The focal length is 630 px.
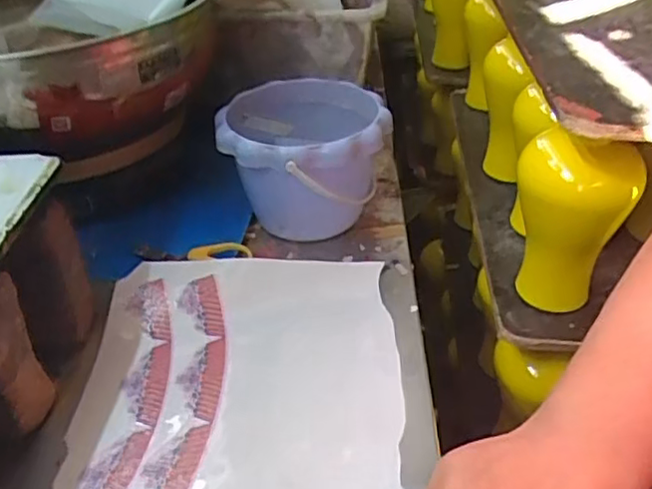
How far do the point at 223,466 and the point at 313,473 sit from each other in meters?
0.058

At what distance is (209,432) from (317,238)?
23.1cm

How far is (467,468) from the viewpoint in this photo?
30.7 cm

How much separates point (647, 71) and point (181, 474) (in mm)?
488

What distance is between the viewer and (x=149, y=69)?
1.714 ft

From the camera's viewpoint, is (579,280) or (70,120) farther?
(579,280)

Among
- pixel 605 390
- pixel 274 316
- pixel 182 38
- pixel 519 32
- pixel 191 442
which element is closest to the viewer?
pixel 605 390

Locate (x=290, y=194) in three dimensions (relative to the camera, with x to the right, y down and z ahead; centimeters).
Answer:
(-3.1, -4.4, 54.8)

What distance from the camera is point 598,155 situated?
1.730 feet

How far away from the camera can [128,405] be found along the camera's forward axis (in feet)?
1.490

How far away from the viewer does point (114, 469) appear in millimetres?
412

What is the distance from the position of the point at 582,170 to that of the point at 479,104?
1.819 feet

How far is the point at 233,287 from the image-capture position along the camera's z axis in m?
0.532

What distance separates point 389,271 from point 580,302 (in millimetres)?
212

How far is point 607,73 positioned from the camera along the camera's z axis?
0.530 meters

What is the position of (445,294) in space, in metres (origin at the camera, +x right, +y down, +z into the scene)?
(0.225, 0.095, 1.198)

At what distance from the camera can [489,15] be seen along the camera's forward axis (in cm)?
91.4

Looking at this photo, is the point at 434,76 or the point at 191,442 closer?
the point at 191,442

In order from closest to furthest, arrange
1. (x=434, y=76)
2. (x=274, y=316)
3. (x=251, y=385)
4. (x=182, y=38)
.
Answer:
(x=251, y=385)
(x=274, y=316)
(x=182, y=38)
(x=434, y=76)

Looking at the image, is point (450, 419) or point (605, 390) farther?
point (450, 419)

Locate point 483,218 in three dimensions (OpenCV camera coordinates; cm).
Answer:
(19.3, -3.3, 77.9)

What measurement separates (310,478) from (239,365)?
11.1 centimetres

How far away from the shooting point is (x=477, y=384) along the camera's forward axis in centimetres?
108.4
